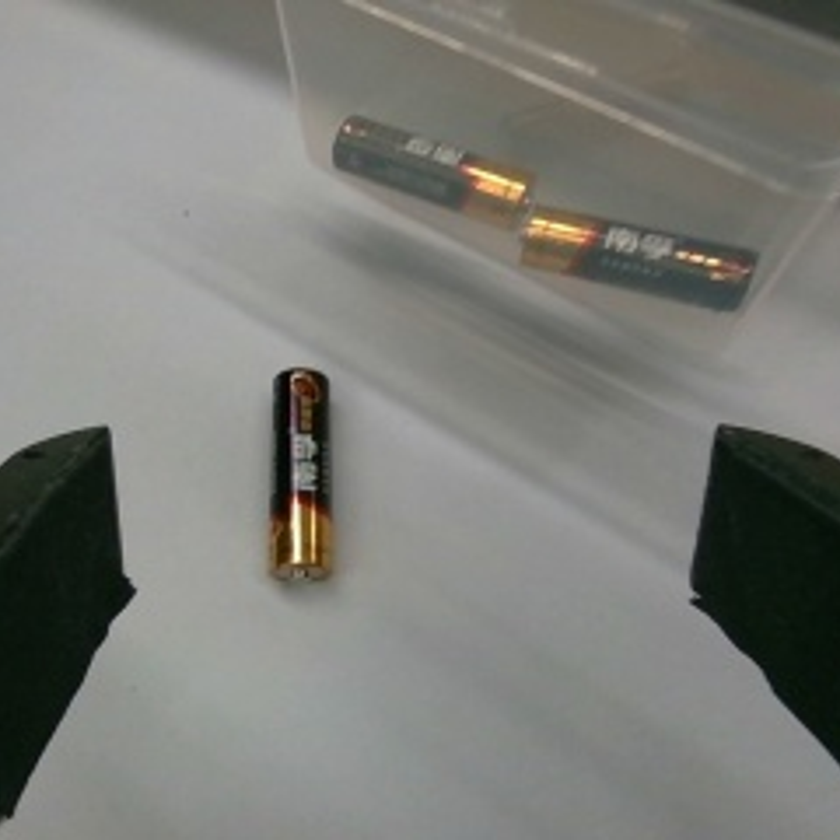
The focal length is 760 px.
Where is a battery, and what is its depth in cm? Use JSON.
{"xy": [299, 390], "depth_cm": 18.1}
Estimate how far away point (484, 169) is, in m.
0.166
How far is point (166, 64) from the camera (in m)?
0.258
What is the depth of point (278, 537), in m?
0.168
